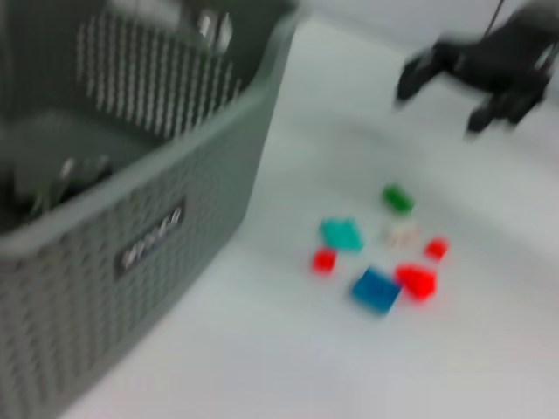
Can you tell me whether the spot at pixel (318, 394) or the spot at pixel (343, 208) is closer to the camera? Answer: The closer one is the spot at pixel (318, 394).
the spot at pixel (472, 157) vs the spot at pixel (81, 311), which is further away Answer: It would be the spot at pixel (472, 157).
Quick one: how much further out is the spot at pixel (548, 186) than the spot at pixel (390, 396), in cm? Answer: About 26.2 cm further away.
